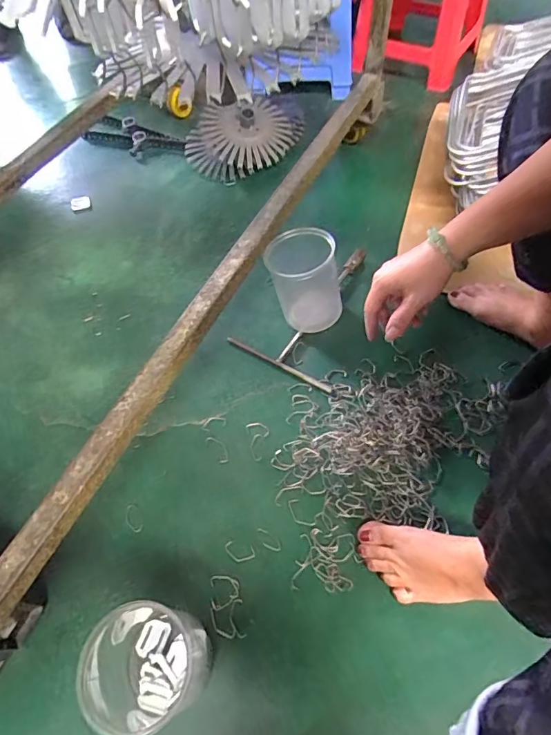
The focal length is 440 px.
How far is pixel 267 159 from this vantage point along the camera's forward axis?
98.3 cm

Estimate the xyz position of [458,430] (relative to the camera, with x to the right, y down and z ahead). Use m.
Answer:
(0.265, 0.092, 0.635)

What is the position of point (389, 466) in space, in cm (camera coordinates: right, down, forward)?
(15.7, 13.6, 60.2)

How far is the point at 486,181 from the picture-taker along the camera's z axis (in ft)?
2.563

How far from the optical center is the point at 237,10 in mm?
275

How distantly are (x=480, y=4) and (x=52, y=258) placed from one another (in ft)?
4.190

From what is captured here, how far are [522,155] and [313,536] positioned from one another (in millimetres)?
494

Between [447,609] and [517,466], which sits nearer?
[517,466]

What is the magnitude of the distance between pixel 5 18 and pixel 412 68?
1.149m

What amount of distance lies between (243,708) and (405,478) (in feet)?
1.070

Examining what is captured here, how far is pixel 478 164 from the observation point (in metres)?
0.769

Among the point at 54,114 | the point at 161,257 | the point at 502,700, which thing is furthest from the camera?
the point at 54,114

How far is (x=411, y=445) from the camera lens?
61.4 centimetres

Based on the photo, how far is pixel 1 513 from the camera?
0.610 meters

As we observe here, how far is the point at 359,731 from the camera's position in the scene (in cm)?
45.4

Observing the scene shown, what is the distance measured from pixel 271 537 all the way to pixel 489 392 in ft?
1.270

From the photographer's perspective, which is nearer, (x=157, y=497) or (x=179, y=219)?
(x=157, y=497)

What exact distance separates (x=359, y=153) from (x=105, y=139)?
60.6 cm

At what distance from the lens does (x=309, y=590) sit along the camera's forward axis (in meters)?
0.532

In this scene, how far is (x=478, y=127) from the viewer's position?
35.66 inches

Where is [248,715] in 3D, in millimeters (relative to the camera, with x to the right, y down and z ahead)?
(-28, 372, 469)

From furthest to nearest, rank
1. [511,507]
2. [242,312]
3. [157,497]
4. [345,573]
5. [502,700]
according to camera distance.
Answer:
[242,312], [157,497], [345,573], [511,507], [502,700]

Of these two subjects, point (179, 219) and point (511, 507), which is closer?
point (511, 507)
